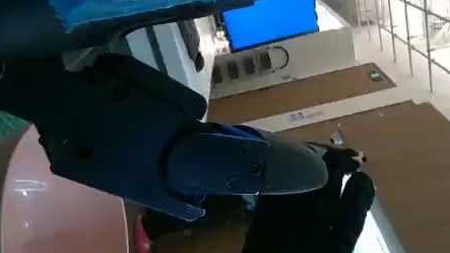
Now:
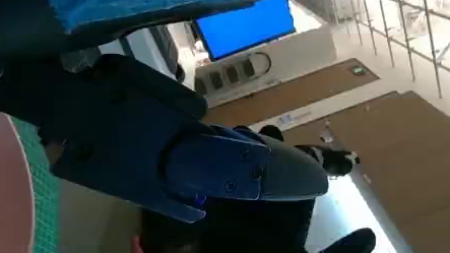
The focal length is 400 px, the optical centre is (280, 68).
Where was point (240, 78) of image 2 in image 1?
[256, 70]
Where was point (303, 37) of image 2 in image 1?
[323, 36]
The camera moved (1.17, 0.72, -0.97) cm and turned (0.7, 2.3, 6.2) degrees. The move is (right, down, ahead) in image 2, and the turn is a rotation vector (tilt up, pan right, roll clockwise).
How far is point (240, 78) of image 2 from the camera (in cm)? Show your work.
In image 1: (256, 70)
Lens distortion: small
With the camera's turn undone = (256, 70) rotated by (-0.7, -2.3, -6.2) degrees = (240, 78)
Disparity in x = 240 − 240 = 0 px, too small to triangulate
Depth ≈ 517.9 cm
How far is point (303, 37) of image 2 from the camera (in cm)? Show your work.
In image 1: (323, 36)
Lens distortion: small
With the camera's turn undone = (323, 36) rotated by (-0.7, -2.3, -6.2) degrees = (303, 37)
Disparity in x = 303 − 303 = 0 px, too small to triangulate
Depth ≈ 521.9 cm
